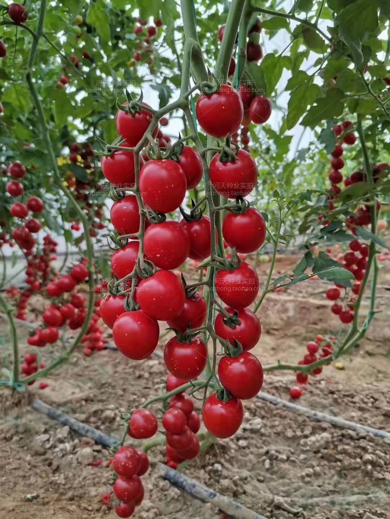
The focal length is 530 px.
Report the depth value at the cluster of cherry tomatoes @ x=311, y=357. [centimeters] Use a full sentence.
Answer:
Along the camera's viewing axis, the cluster of cherry tomatoes @ x=311, y=357 is 78.8cm out.
How broad is the ripe red tomato @ x=162, y=185? [centimeters] Use a full sentence.
Answer:
To grasp the ripe red tomato @ x=162, y=185, the gripper must open about 2.9cm.
Looking at this photo, what's the depth of the ripe red tomato @ x=162, y=185? [centimeters] Use a full sentence.
Answer:
In camera coordinates, the ripe red tomato @ x=162, y=185 has a depth of 31.7cm.
